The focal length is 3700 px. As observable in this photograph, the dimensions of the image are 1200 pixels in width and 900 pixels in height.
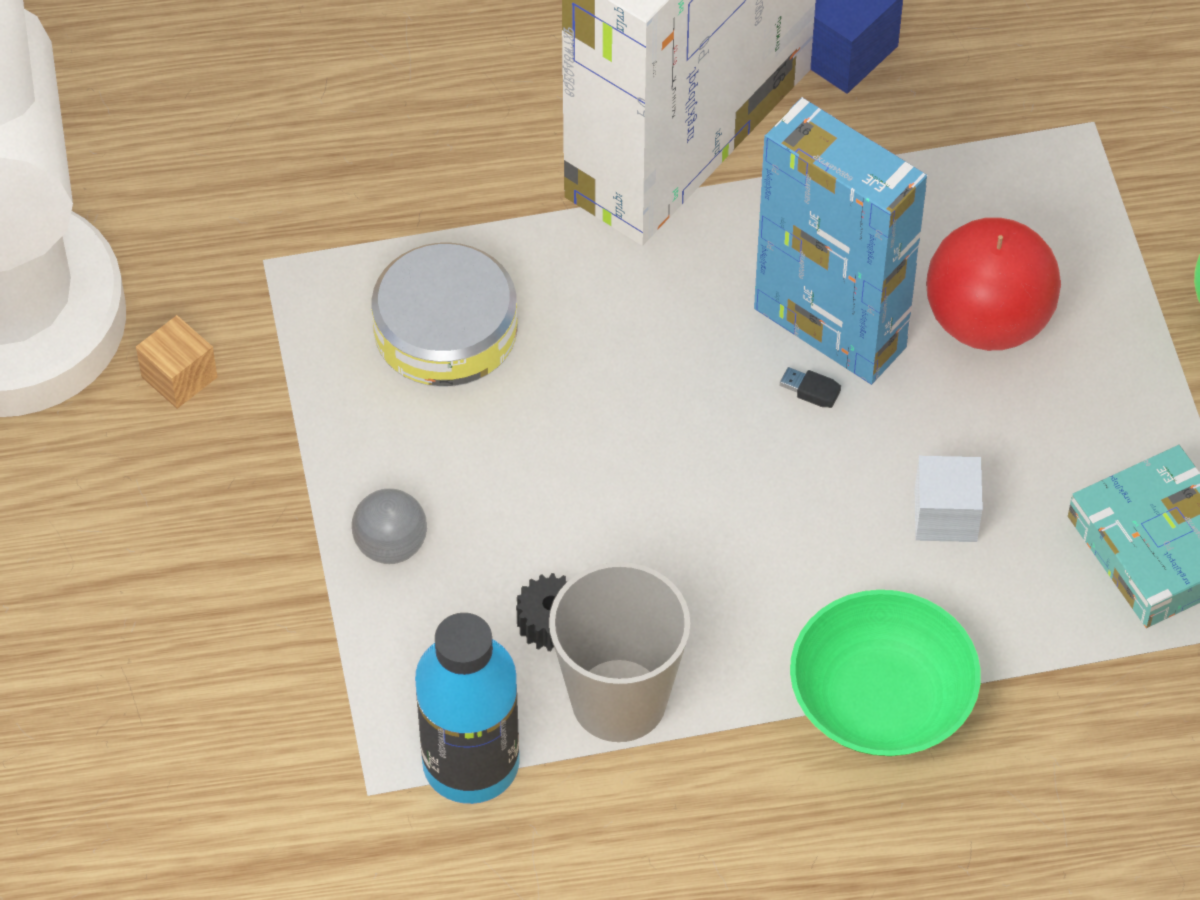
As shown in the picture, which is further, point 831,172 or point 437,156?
point 437,156

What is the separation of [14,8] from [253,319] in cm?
31.9

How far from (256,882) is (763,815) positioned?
27.7 cm

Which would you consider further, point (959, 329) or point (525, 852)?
point (959, 329)

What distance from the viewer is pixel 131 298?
86.87 inches

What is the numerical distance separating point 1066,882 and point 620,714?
0.257 m

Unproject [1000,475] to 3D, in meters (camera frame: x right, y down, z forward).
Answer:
(0.231, 0.015, 2.138)

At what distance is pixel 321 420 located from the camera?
7.081 ft

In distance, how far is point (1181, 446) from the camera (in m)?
2.148

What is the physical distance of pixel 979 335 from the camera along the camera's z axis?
214.6 cm

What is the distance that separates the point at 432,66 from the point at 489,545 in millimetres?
352

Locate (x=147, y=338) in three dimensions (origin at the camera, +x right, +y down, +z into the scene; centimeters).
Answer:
(-26.3, -6.5, 215.2)

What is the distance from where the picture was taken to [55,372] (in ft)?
7.014

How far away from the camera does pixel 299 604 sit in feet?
6.859

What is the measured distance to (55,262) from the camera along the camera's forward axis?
2.123m

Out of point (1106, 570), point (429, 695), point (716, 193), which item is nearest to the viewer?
point (429, 695)

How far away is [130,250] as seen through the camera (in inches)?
87.63
